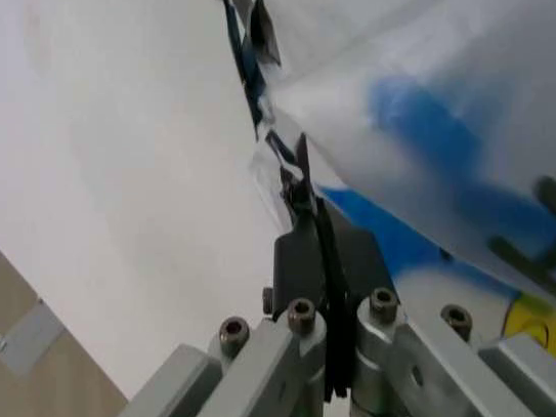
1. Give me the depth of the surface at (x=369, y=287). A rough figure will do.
About 10 centimetres.
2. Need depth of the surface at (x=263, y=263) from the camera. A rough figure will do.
About 33 centimetres.
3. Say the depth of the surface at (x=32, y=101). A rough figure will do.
About 45 centimetres.
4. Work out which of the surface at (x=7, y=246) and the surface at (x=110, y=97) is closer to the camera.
The surface at (x=110, y=97).
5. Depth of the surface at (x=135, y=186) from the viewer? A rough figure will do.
About 40 centimetres.
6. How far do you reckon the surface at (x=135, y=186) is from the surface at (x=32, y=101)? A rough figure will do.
About 19 centimetres.
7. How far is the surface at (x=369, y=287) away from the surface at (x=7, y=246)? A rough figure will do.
About 94 centimetres.
